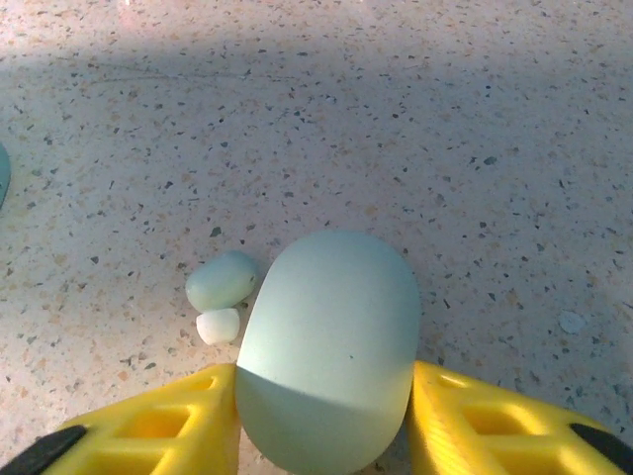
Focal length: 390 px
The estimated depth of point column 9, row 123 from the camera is 6.1 inches.
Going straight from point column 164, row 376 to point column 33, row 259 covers 2.4 inches.
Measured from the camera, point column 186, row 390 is 3.0 inches away.
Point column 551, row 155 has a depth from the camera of 5.9 inches.
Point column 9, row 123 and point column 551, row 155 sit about 8.5 inches from each other.
